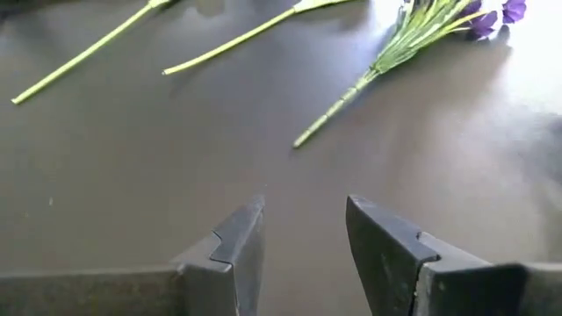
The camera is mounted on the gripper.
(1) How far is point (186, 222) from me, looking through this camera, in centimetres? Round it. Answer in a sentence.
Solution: The camera is separated from point (186, 222) by 18 centimeters.
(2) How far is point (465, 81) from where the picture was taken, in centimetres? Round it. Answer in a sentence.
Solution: The distance from the camera to point (465, 81) comes out to 25 centimeters.
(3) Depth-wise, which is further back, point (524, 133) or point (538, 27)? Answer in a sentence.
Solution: Between point (524, 133) and point (538, 27), the object deeper in the scene is point (538, 27).
